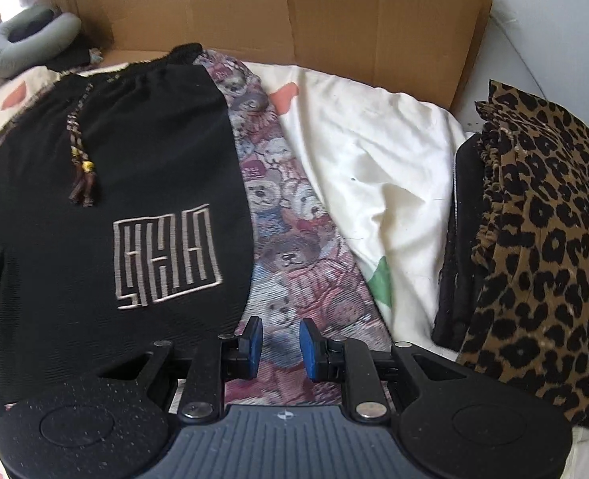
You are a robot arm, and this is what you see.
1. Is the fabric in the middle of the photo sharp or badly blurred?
Fairly sharp
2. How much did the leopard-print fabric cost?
The photo can't show what the fabric cost.
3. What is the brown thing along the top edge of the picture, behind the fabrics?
A cardboard panel
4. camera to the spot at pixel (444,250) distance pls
0.213 m
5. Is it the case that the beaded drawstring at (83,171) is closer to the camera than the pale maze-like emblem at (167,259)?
No
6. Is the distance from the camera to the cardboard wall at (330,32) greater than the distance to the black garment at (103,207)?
Yes
